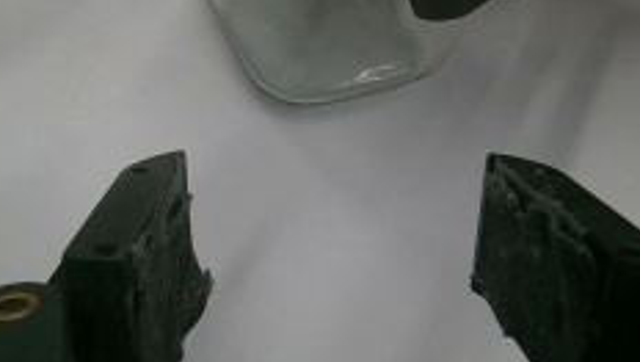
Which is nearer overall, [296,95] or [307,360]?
[307,360]

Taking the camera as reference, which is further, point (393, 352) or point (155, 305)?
point (393, 352)

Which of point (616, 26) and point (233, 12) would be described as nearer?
point (233, 12)

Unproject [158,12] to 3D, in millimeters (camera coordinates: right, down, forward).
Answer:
(-52, -54, 188)

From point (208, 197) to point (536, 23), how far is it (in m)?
0.157

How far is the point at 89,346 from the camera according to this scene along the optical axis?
7.1 cm

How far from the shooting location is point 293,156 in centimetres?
17.9

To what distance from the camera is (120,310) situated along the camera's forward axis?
7.0 centimetres

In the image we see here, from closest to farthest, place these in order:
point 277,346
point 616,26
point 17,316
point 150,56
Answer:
point 17,316
point 277,346
point 150,56
point 616,26

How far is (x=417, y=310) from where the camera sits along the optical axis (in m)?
0.169

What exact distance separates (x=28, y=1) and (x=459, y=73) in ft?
0.474

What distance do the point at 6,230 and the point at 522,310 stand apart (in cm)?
11.9

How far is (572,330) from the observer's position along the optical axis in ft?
0.259

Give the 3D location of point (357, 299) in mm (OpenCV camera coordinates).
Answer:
(10, 32, 165)

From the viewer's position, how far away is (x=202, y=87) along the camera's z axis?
18.0cm

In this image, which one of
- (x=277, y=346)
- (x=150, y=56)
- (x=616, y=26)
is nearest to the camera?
(x=277, y=346)

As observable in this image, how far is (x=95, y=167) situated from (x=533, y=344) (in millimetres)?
118

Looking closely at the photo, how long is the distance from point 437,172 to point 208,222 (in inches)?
3.01

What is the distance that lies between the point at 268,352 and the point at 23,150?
83mm

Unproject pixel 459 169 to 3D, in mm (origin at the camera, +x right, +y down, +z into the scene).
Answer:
(45, -3, 198)

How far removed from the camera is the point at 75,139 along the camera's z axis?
0.522ft

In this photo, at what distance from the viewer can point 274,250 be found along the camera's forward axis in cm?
16.3

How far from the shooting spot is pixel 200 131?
0.173m
